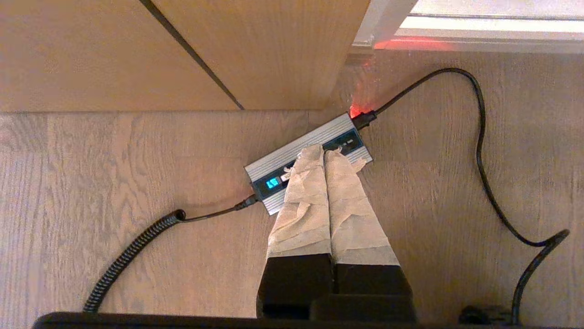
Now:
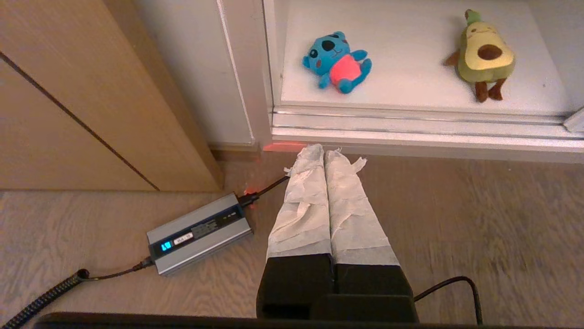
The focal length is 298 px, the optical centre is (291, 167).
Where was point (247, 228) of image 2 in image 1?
[368, 159]
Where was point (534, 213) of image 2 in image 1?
out of view
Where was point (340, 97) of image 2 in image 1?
out of view
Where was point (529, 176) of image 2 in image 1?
out of view
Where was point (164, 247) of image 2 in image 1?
[270, 185]
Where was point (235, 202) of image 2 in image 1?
[350, 125]
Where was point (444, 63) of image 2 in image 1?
out of view
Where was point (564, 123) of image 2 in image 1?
out of view
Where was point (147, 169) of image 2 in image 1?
[248, 92]
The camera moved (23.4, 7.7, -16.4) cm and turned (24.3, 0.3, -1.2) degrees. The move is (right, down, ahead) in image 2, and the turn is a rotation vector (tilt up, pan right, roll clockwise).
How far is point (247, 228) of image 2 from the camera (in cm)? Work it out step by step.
Match in image 1: (368, 159)
Lens distortion: small
Without the rotation = (368, 159) rotated by (-24.3, -0.3, 1.2) degrees = (372, 294)
Shift in x = 372 - 247 = 125 px
Pixels from centre = 372 - 291 = 81 px
Depth = (focal length * move right - pixels from centre * move ahead) / shift = (298 * 23.4 - 81 * (-16.4)) / 125 = (6973.2 - (-1328.4)) / 125 = 8301.6 / 125 = 66.4 cm
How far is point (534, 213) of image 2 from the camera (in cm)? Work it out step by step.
Match in image 1: out of view, so can't triangulate
Depth: about 73.2 cm
